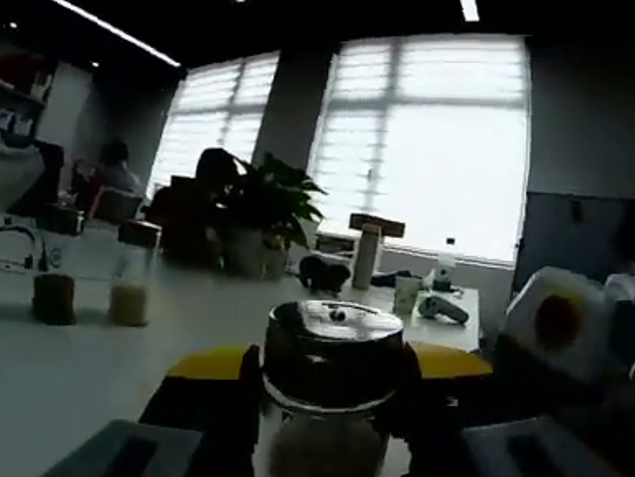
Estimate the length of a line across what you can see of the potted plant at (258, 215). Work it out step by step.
Real size ~ 27.7 cm
Endpoints: (221, 201), (304, 234)
Size in pixels = sqrt((304 - 221)**2 + (234 - 201)**2) = 89 px
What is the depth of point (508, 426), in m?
0.052
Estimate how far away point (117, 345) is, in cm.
27.1
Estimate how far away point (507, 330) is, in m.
0.162
